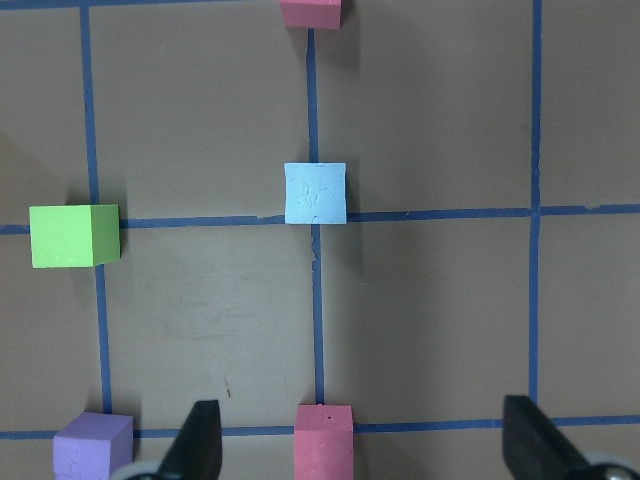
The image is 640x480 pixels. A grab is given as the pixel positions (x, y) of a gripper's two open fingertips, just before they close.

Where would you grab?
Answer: [[60, 273], [88, 196]]

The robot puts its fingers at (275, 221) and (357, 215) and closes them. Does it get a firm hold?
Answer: Yes

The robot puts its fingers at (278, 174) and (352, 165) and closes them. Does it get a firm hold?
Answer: Yes

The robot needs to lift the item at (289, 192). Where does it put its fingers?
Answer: [[278, 194], [354, 194]]

